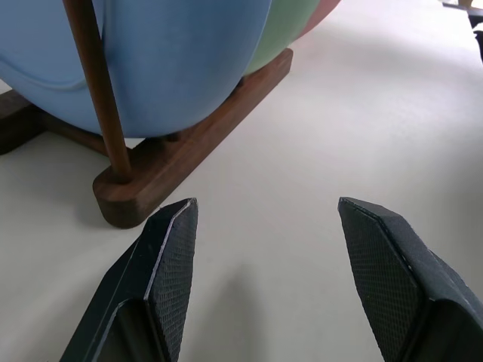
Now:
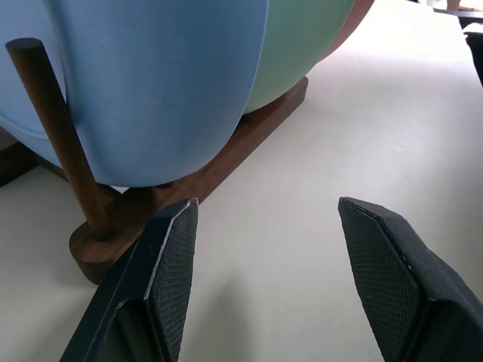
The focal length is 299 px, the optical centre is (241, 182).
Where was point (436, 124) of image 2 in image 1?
[434, 106]
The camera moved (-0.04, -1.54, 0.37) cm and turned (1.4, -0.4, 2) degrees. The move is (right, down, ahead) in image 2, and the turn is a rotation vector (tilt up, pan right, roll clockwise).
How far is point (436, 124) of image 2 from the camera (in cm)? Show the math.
Same point in image 1: (434, 106)
Lens distortion: small
Corrected for the turn = (434, 106) rotated by (-1.4, 0.4, -2) degrees = (433, 107)
Shift in y = 107 - 124 = -17 px
Pixels from centre = 107 - 182 = -75 px
Depth = (focal length * move down - pixels from centre * move ahead) / shift = (299 * (-1.54) - (-75) * 0.37) / (-17) = (-460.46 - (-27.75)) / (-17) = -432.71 / (-17) = 25.5 cm
